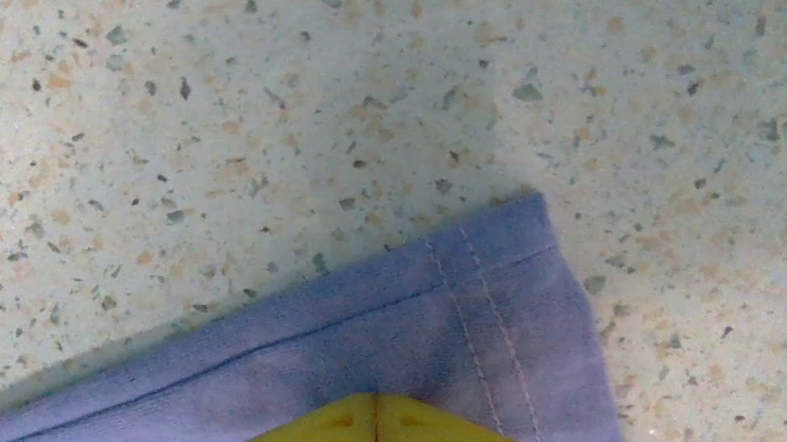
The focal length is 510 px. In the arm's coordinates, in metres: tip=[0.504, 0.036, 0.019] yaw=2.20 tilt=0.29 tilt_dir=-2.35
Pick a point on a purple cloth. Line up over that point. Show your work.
Purple cloth: at (468, 322)
Spot straight below the gripper: (378, 410)
Offset right in the picture ≈ 0.016 m
Offset up in the picture ≈ 0.018 m
Picture right, in the arm's axes = (cos(yaw), sin(yaw)) = (cos(2.20), sin(2.20)) = (-0.589, 0.808)
Picture up, in the arm's axes = (-sin(yaw), cos(yaw)) = (-0.808, -0.589)
Move = offset right × picture right + offset up × picture up = 0.016 × (-0.589, 0.808) + 0.018 × (-0.808, -0.589) = (-0.024, 0.002) m
Goal = tip + move = (0.504, 0.036) + (-0.024, 0.002) = (0.480, 0.038) m
Length of the move = √((-0.024)² + 0.002²) = 0.024 m
Lined up to begin with (within 0.02 m)? 0.024 ≥ 0.02, so no
